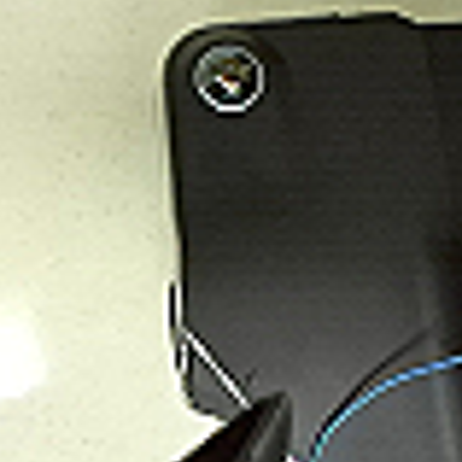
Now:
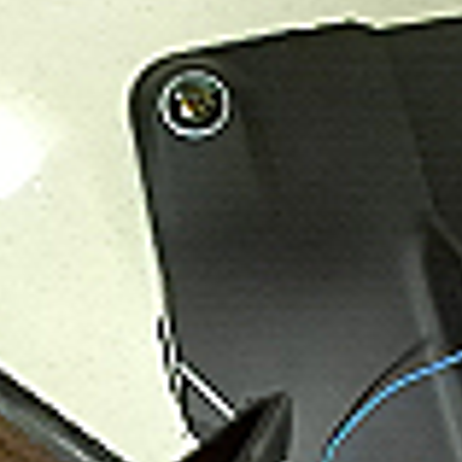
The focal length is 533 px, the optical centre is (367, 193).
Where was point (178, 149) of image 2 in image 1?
[208, 122]
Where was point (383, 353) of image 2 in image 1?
[385, 342]
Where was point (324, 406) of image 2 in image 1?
[321, 390]
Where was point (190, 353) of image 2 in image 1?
[196, 322]
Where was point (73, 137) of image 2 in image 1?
[103, 99]
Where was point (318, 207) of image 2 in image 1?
[339, 195]
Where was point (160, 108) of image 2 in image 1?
[195, 79]
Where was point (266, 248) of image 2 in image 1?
[283, 229]
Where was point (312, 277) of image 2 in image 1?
[326, 263]
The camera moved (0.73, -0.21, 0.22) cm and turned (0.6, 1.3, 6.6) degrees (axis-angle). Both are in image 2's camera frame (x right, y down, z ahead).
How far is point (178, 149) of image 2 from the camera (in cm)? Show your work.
Match in image 1: (208, 122)
Lens distortion: small
Without the rotation = (208, 122) rotated by (-0.6, -1.3, -6.6) degrees = (188, 147)
Parallax in x = 188 − 178 = 10 px
Pixels from centre = 188 − 367 = -179 px
Depth = (focal length × move right − pixels from centre × move ahead) ÷ parallax = (533 × 0.73 − (-179) × 0.22) ÷ 10 = (389.09 − (-39.38)) ÷ 10 = 428.47 ÷ 10 = 42.8 cm
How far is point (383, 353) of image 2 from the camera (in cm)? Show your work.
Match in image 1: (385, 342)
Lens distortion: small
Without the rotation = (385, 342) rotated by (-0.6, -1.3, -6.6) degrees = (390, 346)
Parallax in x = 390 − 383 = 7 px, too small to triangulate
Estimated depth ≈ 40.5 cm
